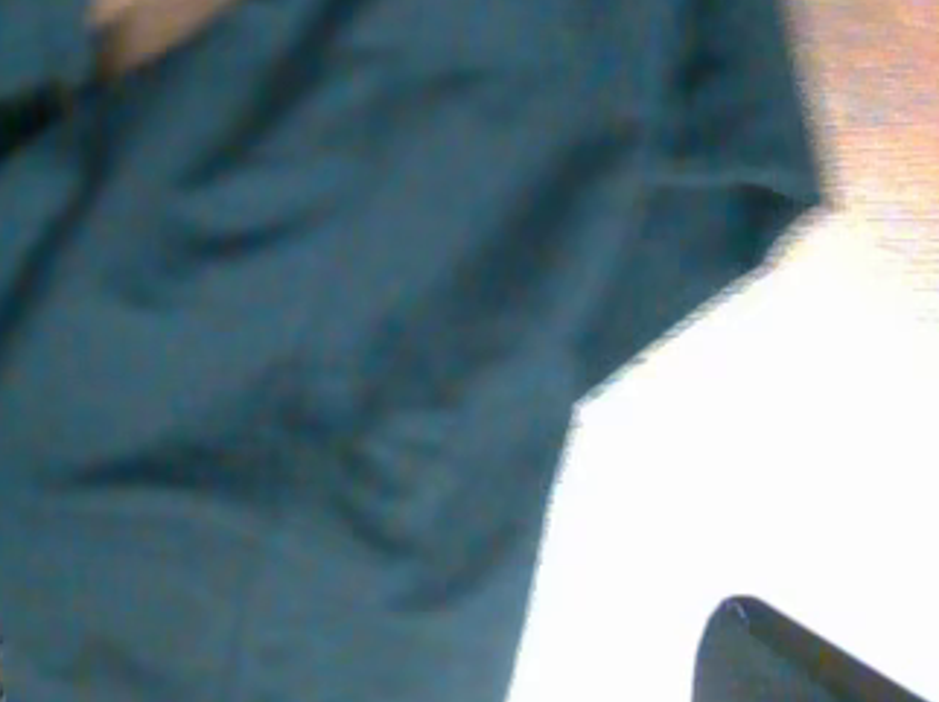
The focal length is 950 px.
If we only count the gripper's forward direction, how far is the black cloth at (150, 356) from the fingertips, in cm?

17.6

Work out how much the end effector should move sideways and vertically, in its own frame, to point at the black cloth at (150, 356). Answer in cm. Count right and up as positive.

(-5.9, -6.3)

